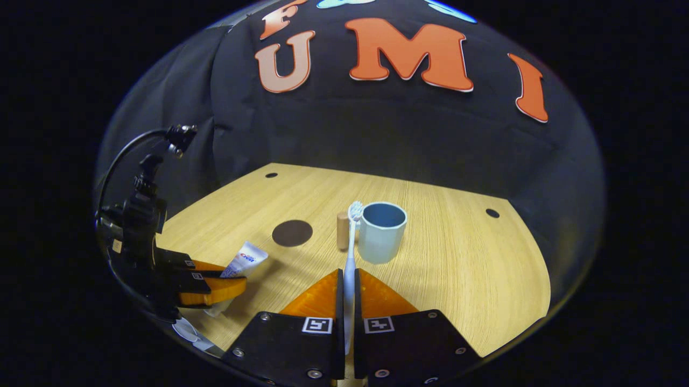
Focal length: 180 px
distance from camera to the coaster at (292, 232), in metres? about 0.356 metres
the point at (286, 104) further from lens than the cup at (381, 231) yes
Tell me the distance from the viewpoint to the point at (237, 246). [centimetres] about 30.4 centimetres
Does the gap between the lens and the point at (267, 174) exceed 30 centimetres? yes
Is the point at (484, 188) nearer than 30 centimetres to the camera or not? no
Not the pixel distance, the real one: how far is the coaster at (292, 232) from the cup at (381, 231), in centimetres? about 20.4 centimetres
